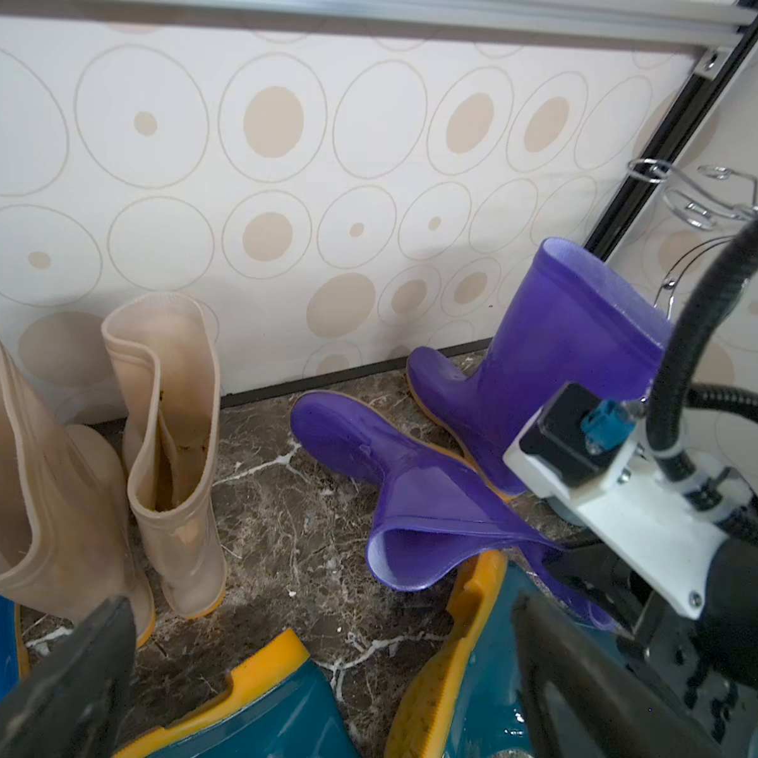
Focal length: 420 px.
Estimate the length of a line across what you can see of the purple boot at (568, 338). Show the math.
Actual size ≈ 25.4 cm
Opposite edges: (454, 435), (631, 287)
Size in pixels = √((631 - 454)² + (435 - 287)²) = 231 px
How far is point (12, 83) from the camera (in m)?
0.30
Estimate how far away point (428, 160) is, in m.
0.48
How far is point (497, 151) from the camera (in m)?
0.51
